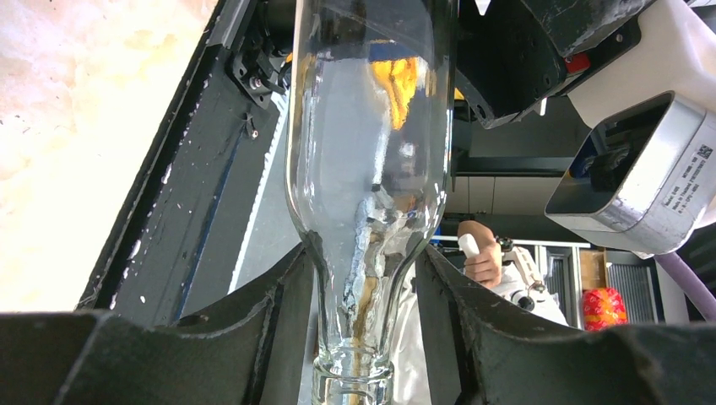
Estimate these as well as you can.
Question: What depth does the camera see the surface at (179, 17) at?
Answer: about 11.9 in

Question: What's the 3D distance the surface at (111, 91) to the surface at (80, 303)?
Answer: about 5.6 in

Question: Next, the distance between the surface at (43, 127) and the surface at (179, 17).
Answer: about 5.8 in

Question: What's the distance to the surface at (111, 91) from the camera position?
Answer: about 9.8 in

Question: What depth would a depth sensor at the camera report for the surface at (395, 215)?
Answer: about 4.2 in

Question: The surface at (658, 168) nearer to the lens than the surface at (80, 303)? Answer yes or no.
Answer: yes

Question: What's the distance between the surface at (395, 215) and the surface at (658, 168)?
Answer: about 3.1 in

